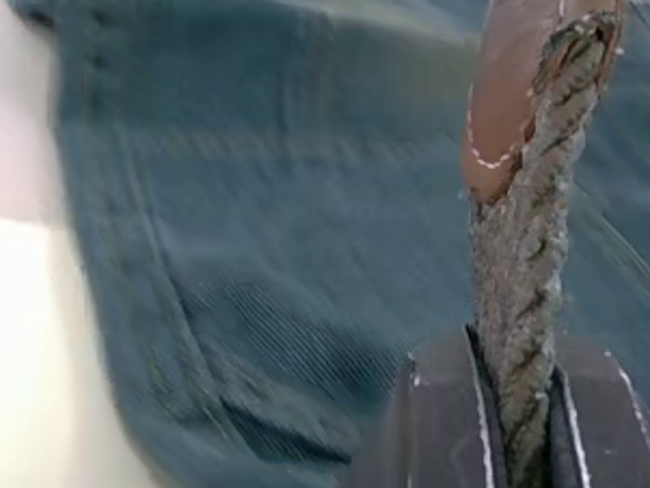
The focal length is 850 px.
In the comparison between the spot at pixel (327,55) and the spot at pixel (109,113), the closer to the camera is the spot at pixel (109,113).
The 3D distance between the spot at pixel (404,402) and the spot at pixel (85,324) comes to 13 centimeters.
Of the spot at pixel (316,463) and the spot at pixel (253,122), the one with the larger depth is the spot at pixel (253,122).
